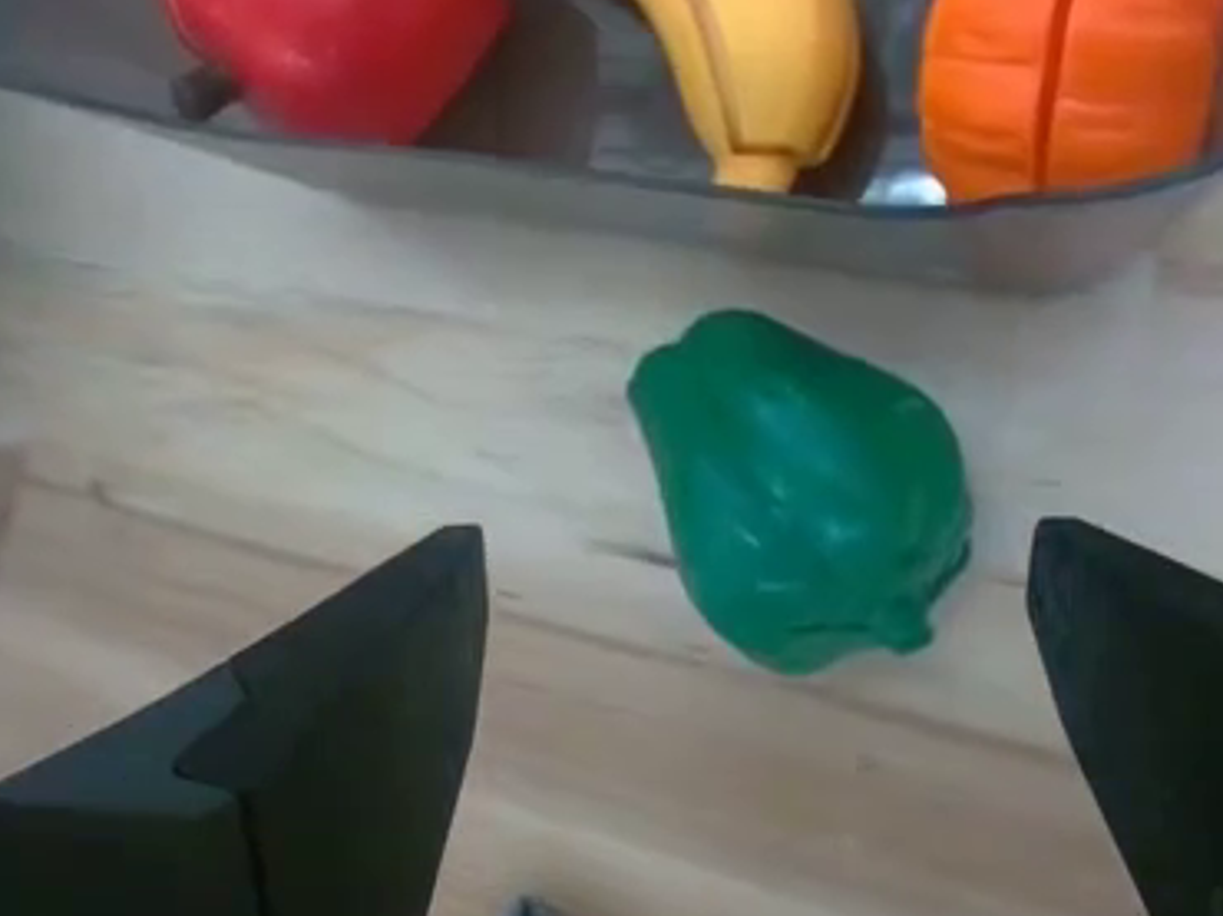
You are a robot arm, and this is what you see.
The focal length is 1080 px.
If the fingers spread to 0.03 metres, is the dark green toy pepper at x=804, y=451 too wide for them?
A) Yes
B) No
A
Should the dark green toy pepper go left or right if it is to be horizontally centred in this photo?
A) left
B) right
A
